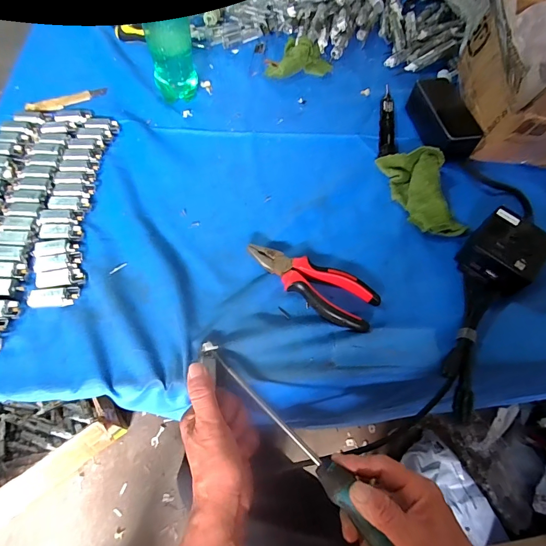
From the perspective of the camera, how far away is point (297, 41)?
0.610 meters

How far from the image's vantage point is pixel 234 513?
0.293 metres

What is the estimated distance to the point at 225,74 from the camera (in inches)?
23.24

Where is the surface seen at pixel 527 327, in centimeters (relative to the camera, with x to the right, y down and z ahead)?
(28.7, 6.1, 40.6)

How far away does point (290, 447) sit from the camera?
2.847ft

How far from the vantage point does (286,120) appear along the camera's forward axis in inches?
21.32

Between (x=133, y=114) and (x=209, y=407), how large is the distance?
1.433ft

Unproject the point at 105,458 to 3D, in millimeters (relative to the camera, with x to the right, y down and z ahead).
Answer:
(-407, 450, 875)

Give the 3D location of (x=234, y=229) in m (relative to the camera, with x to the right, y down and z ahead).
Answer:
(-0.048, -0.054, 0.447)

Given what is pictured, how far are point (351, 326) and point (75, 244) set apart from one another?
325mm

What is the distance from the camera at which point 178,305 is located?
38.3 centimetres

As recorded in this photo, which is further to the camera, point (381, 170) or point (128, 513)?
point (128, 513)

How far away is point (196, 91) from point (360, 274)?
15.32 inches

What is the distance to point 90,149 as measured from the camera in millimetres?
480

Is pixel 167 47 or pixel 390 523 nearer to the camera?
pixel 390 523

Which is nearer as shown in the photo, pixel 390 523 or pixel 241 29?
pixel 390 523

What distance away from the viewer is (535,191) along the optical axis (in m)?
0.486

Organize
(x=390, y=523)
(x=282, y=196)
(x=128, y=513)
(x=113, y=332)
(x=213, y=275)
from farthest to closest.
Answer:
(x=128, y=513)
(x=282, y=196)
(x=213, y=275)
(x=113, y=332)
(x=390, y=523)

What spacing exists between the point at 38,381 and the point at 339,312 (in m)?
0.307

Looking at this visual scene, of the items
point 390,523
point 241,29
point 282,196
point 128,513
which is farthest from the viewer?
point 128,513

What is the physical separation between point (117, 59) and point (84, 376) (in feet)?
1.664

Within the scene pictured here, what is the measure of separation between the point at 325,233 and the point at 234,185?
0.452 ft

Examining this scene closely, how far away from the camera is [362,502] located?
0.293 metres
